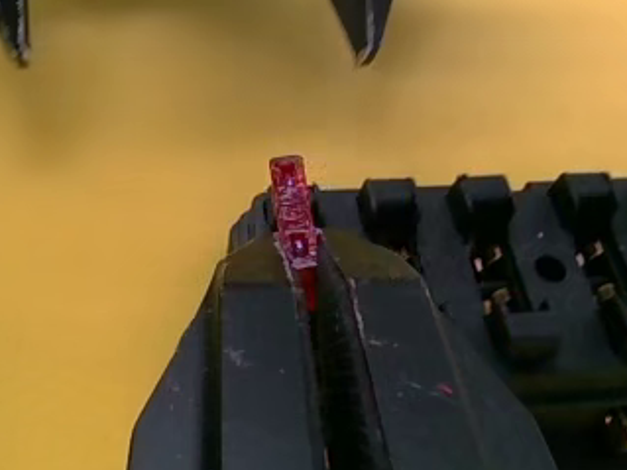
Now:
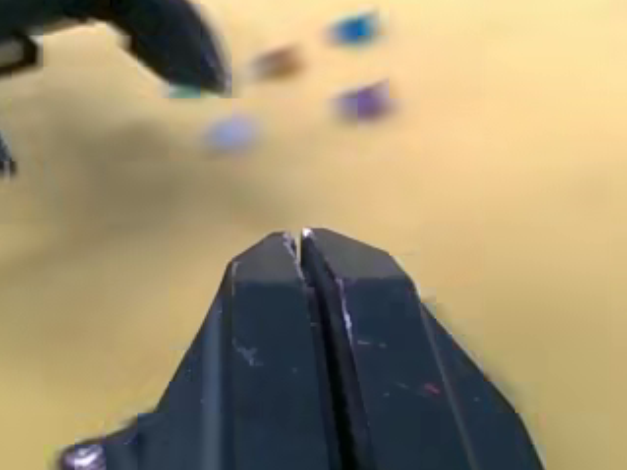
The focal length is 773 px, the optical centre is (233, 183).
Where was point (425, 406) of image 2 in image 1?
on the gripper
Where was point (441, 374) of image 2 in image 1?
on the gripper
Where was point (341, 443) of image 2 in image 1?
on the gripper
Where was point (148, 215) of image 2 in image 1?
out of view
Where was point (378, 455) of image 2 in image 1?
on the gripper
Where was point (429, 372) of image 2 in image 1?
on the gripper
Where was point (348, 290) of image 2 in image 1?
on the gripper
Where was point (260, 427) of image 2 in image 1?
on the gripper
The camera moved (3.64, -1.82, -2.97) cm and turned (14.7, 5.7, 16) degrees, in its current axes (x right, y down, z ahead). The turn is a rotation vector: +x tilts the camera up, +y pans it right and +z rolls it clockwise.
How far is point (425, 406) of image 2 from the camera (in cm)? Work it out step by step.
In image 1: it moves with the camera, so can't triangulate
Estimated depth ≈ 6.4 cm
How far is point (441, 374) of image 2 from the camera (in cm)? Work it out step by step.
In image 1: it moves with the camera, so can't triangulate
Estimated depth ≈ 6.8 cm
